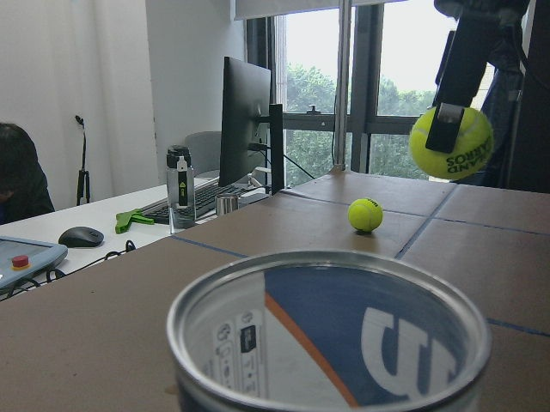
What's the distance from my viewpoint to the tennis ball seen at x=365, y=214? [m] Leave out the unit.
0.761
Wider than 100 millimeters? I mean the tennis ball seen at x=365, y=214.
no
